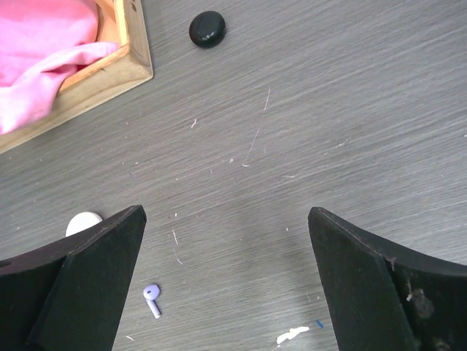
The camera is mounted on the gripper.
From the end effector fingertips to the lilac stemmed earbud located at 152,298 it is 197 millimetres.
